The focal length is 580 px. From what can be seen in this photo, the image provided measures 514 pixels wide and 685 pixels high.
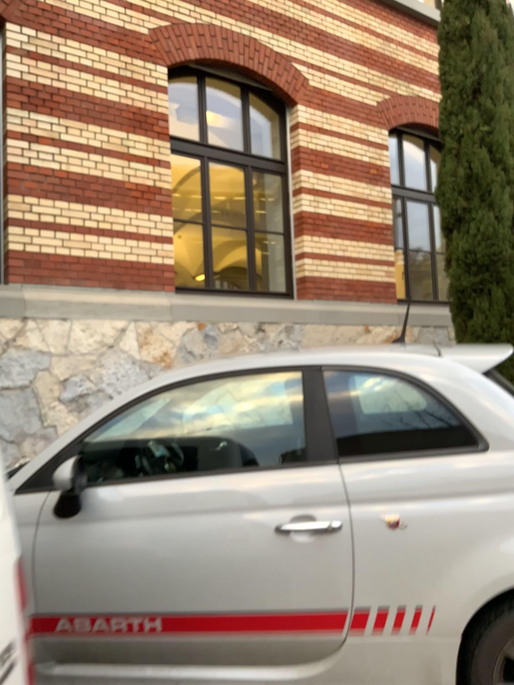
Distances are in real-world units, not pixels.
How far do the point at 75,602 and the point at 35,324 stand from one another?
3.15 meters

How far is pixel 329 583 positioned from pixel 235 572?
336 mm

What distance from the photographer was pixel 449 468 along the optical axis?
2059 mm

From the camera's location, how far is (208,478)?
218cm

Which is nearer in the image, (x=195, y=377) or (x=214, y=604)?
(x=214, y=604)

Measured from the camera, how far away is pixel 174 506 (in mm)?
2170

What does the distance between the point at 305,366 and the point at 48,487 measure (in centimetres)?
116

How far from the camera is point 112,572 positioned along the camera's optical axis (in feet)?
7.11

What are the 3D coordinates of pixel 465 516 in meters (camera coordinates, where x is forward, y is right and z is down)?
(1.99, 0.72, 0.63)

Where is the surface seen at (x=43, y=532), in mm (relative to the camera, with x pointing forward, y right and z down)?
(2258, -836, 775)

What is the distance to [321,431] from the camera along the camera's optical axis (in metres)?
2.37

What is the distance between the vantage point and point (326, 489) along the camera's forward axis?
2.10 m

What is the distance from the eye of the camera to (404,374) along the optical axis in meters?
2.25

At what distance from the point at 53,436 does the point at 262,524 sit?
328 centimetres

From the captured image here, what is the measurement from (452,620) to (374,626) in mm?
260

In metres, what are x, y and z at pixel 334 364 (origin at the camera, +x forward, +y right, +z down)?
(2.29, 0.31, 0.11)

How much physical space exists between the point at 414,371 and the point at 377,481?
457mm

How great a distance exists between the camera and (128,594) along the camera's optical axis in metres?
2.15

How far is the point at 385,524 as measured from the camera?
79.4 inches

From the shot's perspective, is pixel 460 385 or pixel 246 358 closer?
pixel 460 385
